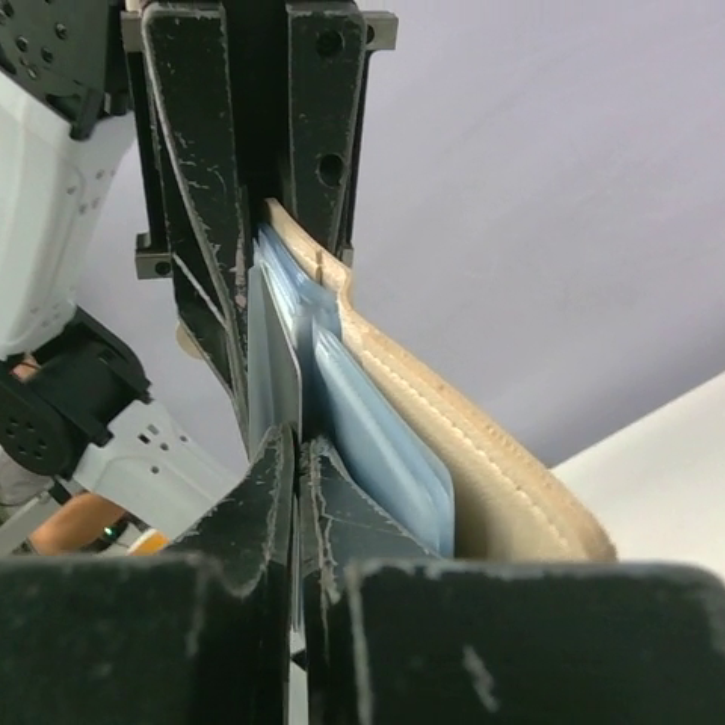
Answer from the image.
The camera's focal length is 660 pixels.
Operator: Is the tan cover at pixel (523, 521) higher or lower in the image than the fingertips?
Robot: Lower
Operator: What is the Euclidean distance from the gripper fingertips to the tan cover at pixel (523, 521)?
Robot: About 2.5 in
